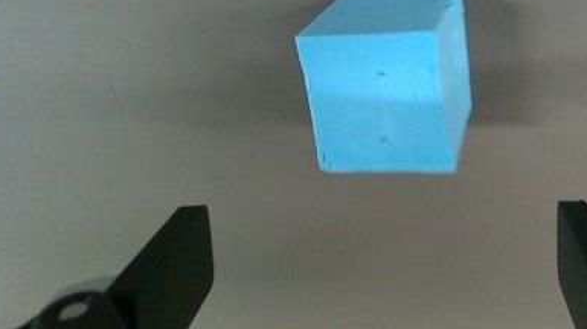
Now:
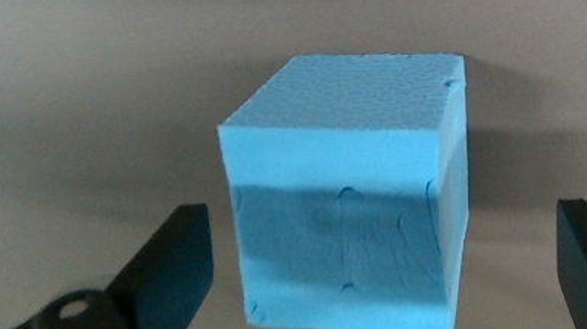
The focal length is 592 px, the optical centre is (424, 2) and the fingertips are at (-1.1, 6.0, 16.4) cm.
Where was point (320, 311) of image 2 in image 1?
[367, 157]
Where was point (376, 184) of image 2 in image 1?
[399, 68]
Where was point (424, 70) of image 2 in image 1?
out of view
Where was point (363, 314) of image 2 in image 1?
[395, 158]
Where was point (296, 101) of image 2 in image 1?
[344, 21]
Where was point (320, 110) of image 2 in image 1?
[360, 25]
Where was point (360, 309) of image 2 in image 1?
[393, 155]
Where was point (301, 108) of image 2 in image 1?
[347, 25]
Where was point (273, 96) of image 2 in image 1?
[328, 19]
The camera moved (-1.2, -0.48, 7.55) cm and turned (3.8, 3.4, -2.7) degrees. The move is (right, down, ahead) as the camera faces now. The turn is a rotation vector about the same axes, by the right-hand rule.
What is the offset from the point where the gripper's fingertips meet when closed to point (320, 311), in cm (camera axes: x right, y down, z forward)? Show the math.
Same point in image 1: (367, 157)
Lens distortion: small
With the camera's turn undone = (367, 157) rotated by (-3.8, -3.4, 2.7) degrees = (321, 197)
Shift in y = 197 - 311 = -114 px
Pixels from centre = 197 - 2 = 195 px
Depth = (focal length * move down - pixels from centre * move ahead) / shift = (592 * (-0.48) - 195 * 7.55) / (-114) = (-284.16 - 1472.25) / (-114) = -1756.41 / (-114) = 15.4 cm
Right of the camera = (x - centre x) * depth / focal length = (320 - 424) * 15.4 / 592 = -2.7 cm
Down from the camera = (y - centre y) * depth / focal length = (311 - 2) * 15.4 / 592 = 8.0 cm
Offset = (right, down, depth) - fingertips = (-2.7, 8.0, 15.4) - (-1.1, 6.0, 16.4) = (-1.6, 2.0, -1.0) cm
Would the fingertips close on that exact spot? no
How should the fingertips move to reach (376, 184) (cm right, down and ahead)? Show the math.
Same point in image 1: (399, 68)
Lens distortion: small
With the camera's turn undone = (399, 68) rotated by (-3.8, -3.4, 2.7) degrees = (359, 106)
Shift in y = 106 - 184 = -78 px
Pixels from centre = 106 - 2 = 104 px
Depth = (focal length * move down - pixels from centre * move ahead) / shift = (592 * (-0.48) - 104 * 7.55) / (-78) = (-284.16 - 785.2) / (-78) = -1069.36 / (-78) = 13.7 cm
Right of the camera = (x - centre x) * depth / focal length = (376 - 424) * 13.7 / 592 = -1.1 cm
Down from the camera = (y - centre y) * depth / focal length = (184 - 2) * 13.7 / 592 = 4.2 cm
Offset = (right, down, depth) - fingertips = (-1.1, 4.2, 13.7) - (-1.1, 6.0, 16.4) = (0.0, -1.8, -2.7) cm
Would the fingertips close on that exact spot? no
